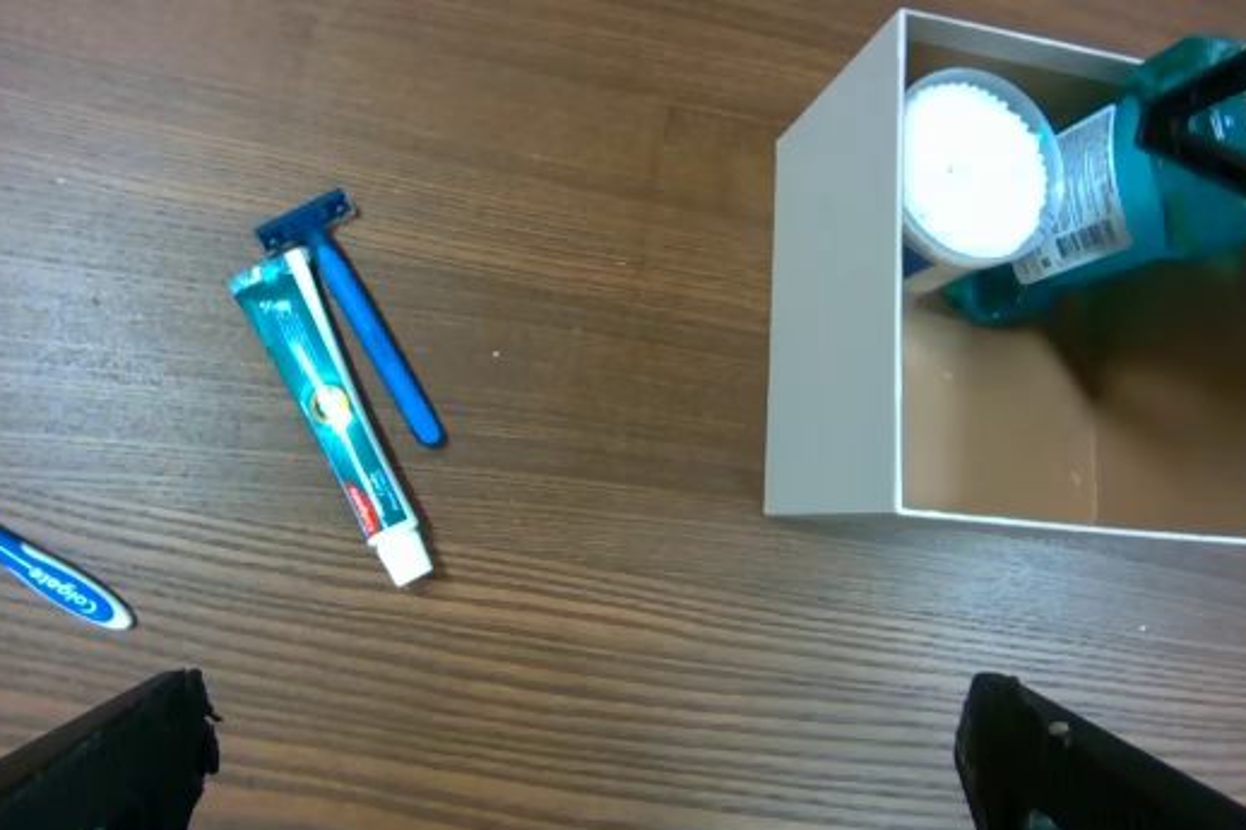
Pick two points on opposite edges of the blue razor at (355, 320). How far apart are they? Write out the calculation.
Real span: about 10.0 cm
Opposite edges: (298, 207), (406, 422)
Apparent span = sqrt((406 - 298)^2 + (422 - 207)^2) = 241 px
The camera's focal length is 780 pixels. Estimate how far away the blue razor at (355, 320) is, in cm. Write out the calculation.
Distance from the camera = focal length * real span / apparent span = 780 * 10.0 / 241 = 32.4 cm
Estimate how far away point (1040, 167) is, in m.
0.31
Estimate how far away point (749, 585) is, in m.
0.35
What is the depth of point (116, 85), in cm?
32.1
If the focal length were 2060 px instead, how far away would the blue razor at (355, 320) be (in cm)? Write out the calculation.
Distance from the camera = focal length * real span / apparent span = 2060 * 10.0 / 241 = 85.5 cm
